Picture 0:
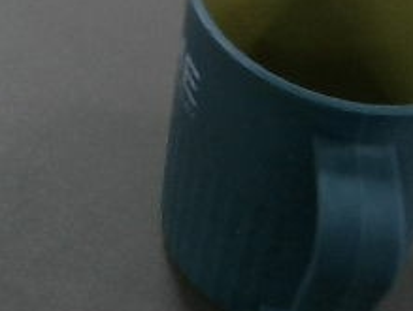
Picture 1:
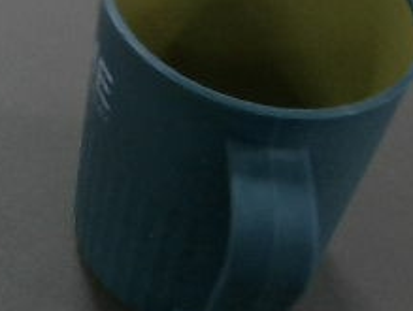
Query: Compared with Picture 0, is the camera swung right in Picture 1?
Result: yes
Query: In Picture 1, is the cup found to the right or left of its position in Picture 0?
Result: left
